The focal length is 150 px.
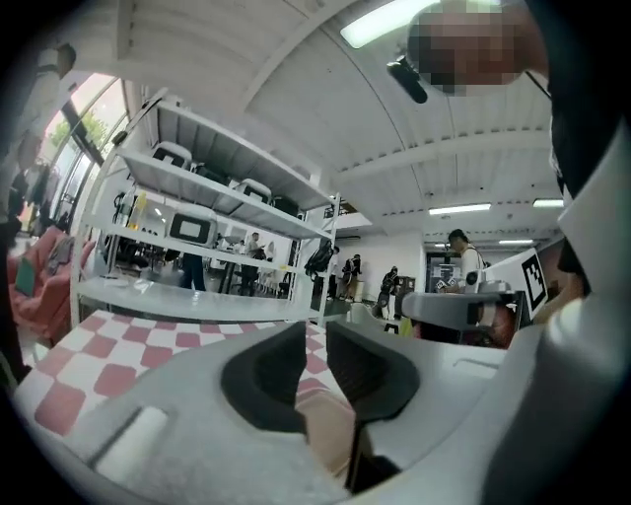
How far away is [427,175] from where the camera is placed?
2.39m

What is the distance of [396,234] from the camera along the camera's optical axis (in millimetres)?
5303

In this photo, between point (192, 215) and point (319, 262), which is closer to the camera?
point (192, 215)

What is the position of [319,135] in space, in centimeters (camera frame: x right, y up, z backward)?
(7.7, 190.1, -207.8)

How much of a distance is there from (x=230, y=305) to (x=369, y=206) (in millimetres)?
4146

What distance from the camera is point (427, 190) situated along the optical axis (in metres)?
2.84

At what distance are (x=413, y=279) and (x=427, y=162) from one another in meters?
3.80

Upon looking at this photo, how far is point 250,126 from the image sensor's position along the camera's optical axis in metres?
1.66

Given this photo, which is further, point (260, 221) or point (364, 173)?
point (364, 173)

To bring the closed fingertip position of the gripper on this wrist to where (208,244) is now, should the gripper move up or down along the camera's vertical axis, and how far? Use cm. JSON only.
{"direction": "up", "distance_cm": 10.4}

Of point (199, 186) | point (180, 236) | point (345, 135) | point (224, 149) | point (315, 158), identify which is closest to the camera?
point (180, 236)

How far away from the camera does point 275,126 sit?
184.1 centimetres

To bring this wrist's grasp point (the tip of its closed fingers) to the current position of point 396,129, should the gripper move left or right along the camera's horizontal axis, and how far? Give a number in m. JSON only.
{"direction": "right", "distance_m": 1.209}

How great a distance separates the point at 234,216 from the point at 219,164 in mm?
598

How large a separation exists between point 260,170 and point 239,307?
1.38 meters

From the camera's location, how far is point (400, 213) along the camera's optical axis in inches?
160.83

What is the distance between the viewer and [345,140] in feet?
6.91

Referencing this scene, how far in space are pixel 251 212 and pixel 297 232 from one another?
2.090ft

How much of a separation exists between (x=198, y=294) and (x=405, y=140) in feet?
11.32

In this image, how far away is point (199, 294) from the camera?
48.42 inches

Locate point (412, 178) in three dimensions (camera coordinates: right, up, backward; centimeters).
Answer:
(203.1, 153.6, -260.0)

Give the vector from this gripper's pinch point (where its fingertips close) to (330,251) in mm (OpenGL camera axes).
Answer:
(168, 58, -1569)

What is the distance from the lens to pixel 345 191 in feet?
11.15

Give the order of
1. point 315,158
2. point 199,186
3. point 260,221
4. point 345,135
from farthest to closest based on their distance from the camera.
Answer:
point 315,158, point 345,135, point 260,221, point 199,186

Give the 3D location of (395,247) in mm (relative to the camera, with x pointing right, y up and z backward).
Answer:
(3039, 165, -5214)

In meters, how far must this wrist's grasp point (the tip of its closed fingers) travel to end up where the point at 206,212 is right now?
1.13

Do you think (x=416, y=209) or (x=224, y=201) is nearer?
(x=224, y=201)
